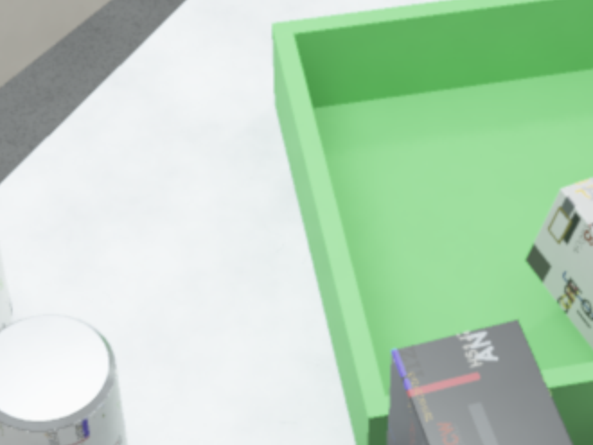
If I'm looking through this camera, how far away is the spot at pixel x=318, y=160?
1.20 meters.

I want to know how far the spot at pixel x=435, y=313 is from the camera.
1.21 meters.

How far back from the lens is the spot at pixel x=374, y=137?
1.30 meters.

